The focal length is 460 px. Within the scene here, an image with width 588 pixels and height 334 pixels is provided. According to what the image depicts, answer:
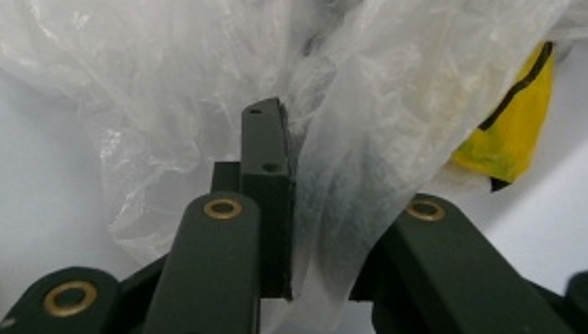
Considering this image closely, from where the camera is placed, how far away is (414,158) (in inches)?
2.92

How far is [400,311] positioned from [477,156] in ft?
0.246

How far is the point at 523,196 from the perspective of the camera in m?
0.136

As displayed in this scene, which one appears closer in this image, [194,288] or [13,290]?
[194,288]

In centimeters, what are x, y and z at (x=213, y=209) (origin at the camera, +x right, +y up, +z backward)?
(-1.3, -0.7, -7.4)

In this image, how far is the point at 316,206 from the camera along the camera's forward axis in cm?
8.1

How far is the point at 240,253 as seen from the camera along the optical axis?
6.4cm

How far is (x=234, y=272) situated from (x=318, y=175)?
0.085 feet

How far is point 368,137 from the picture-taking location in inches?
2.90

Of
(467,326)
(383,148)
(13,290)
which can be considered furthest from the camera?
(13,290)

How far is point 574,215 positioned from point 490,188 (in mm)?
22

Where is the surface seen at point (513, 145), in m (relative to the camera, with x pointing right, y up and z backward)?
(0.062, 0.006, -0.135)

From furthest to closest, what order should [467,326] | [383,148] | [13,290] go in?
[13,290]
[383,148]
[467,326]

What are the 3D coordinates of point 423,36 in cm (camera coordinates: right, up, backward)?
(2.0, 2.0, -7.1)

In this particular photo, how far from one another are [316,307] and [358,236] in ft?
0.065

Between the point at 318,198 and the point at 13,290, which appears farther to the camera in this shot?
the point at 13,290

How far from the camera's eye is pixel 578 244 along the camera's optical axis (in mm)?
130

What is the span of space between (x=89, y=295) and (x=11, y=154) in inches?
3.10

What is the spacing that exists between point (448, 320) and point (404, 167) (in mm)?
25

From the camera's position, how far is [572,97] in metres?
0.158

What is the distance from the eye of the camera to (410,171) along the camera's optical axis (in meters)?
0.074

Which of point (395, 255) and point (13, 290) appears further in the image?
point (13, 290)

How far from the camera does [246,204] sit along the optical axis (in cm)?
7.3
